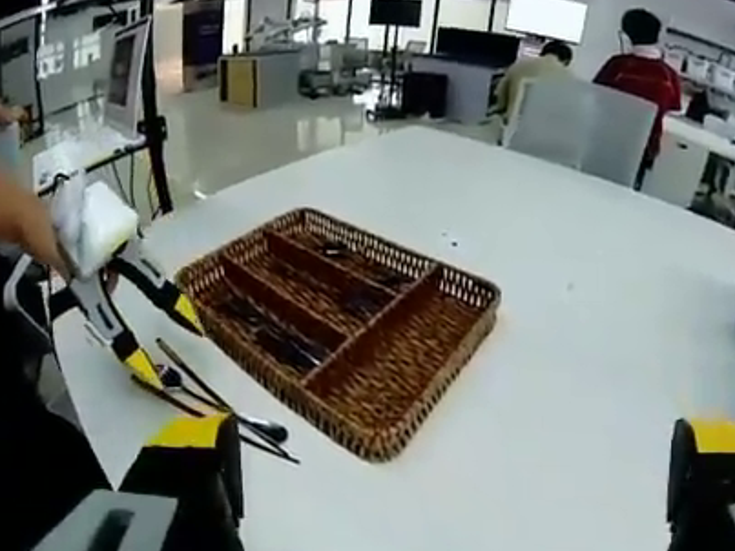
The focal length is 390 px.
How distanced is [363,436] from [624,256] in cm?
63.3

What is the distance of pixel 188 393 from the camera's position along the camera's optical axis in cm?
38.2

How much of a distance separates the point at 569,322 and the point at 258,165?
3160 mm

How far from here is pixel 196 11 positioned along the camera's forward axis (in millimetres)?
5103

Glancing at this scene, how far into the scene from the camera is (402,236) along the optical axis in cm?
65.7

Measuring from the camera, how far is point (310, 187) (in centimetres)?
80.8

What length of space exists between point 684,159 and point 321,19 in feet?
17.497

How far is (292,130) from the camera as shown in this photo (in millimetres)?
4031

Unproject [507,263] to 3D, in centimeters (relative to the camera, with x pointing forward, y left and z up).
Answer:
(60.7, -23.1, 1.9)

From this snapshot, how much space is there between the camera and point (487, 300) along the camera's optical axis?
467 millimetres

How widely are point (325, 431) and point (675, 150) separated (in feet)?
9.017

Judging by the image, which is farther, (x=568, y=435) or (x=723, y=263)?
(x=723, y=263)

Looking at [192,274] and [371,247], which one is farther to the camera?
[371,247]

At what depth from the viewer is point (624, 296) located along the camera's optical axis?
54.0 cm

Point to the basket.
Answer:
(338, 320)

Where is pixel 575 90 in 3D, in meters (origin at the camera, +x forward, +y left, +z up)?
(0.991, -0.639, 0.595)

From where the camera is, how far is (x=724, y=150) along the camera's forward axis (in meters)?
1.732

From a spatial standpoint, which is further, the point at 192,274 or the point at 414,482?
the point at 192,274
